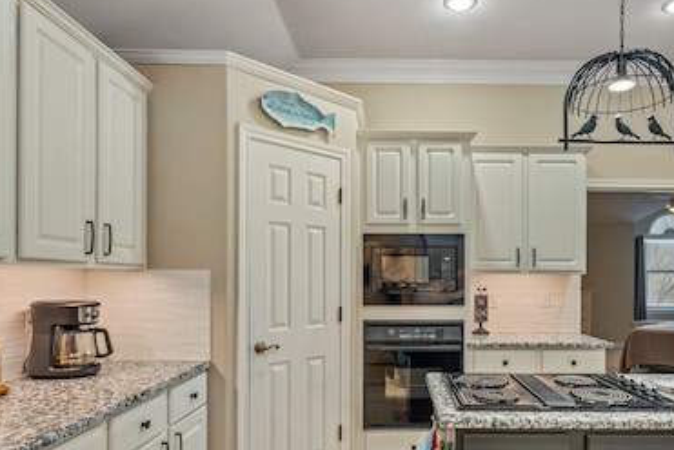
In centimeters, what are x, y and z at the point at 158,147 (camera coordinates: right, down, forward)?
(-92, -39, 302)

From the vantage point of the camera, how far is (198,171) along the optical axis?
2996 millimetres

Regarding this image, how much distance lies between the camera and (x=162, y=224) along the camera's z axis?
299 cm

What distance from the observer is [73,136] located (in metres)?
2.38

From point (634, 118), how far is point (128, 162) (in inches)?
144

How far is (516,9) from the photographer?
3.28 metres

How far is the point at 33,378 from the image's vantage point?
7.84 feet

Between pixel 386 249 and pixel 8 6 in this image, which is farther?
pixel 386 249

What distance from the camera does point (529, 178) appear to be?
375 centimetres

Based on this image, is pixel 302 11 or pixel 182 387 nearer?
pixel 182 387

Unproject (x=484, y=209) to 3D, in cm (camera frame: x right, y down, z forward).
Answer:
(107, -11, 378)

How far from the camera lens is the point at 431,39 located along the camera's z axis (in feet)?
12.2

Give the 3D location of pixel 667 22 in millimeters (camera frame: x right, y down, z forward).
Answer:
(2099, -1277, 3326)

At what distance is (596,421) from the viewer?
4.93 feet

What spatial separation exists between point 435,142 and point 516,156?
25.2 inches

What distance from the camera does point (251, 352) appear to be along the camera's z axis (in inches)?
115

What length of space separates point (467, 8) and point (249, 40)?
54.4 inches

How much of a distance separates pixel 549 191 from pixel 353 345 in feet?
5.83

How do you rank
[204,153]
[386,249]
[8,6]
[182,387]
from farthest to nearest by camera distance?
[386,249] → [204,153] → [182,387] → [8,6]

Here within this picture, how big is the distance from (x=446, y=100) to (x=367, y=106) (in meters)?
0.59

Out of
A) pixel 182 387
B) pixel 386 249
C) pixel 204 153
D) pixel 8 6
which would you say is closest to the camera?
pixel 8 6

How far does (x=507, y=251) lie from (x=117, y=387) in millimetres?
2637

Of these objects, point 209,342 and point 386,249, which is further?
point 386,249
